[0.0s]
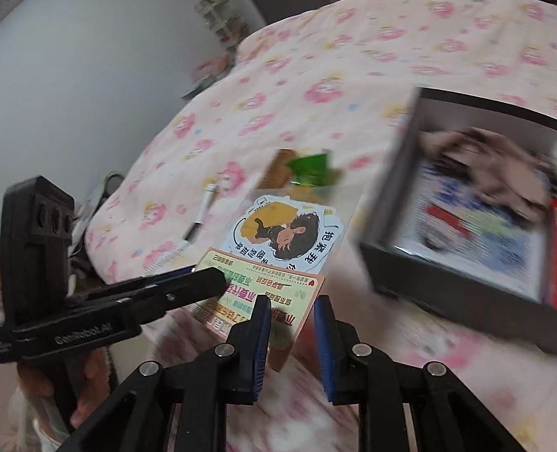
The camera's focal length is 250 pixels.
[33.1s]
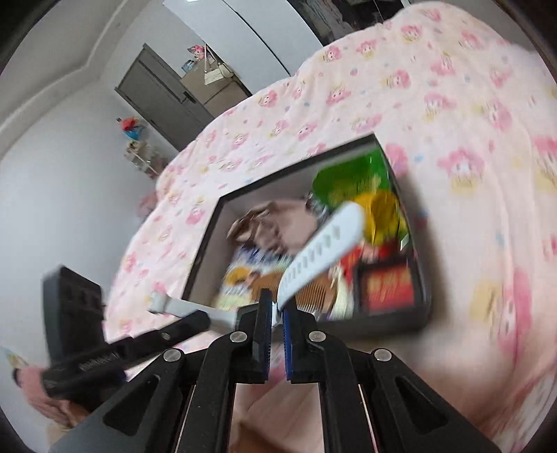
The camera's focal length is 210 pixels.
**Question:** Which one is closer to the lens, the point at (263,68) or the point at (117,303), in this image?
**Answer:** the point at (117,303)

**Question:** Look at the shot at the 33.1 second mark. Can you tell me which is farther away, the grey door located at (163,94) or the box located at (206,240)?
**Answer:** the grey door

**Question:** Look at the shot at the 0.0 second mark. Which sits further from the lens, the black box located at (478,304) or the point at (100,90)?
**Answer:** the point at (100,90)

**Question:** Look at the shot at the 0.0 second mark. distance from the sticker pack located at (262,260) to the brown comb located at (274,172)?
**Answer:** approximately 291 millimeters

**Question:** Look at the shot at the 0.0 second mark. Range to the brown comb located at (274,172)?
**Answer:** approximately 426 millimeters

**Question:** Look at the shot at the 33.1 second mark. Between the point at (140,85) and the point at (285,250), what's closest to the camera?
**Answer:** the point at (285,250)

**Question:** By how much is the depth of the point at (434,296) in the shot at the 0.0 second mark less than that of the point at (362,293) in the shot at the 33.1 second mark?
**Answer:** 27 millimeters

